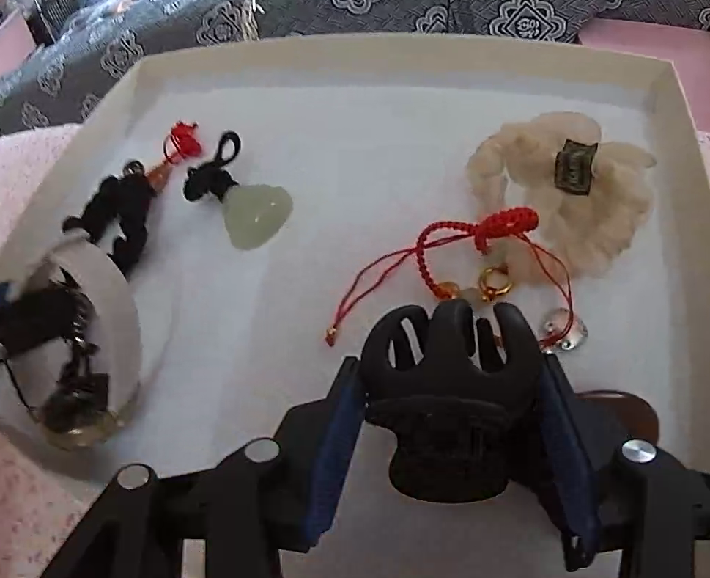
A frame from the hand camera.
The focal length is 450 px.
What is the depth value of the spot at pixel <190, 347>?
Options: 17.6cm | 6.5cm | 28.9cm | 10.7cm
17.6cm
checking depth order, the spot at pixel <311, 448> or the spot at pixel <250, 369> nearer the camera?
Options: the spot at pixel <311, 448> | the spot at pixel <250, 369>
the spot at pixel <311, 448>
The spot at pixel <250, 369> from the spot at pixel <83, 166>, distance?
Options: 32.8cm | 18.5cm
18.5cm
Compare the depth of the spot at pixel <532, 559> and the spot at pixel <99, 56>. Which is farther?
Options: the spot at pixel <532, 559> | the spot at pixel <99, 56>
the spot at pixel <99, 56>
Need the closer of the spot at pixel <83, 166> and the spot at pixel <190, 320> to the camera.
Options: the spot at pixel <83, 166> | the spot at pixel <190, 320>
the spot at pixel <190, 320>
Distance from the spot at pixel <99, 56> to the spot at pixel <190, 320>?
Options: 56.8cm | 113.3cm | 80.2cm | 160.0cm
56.8cm
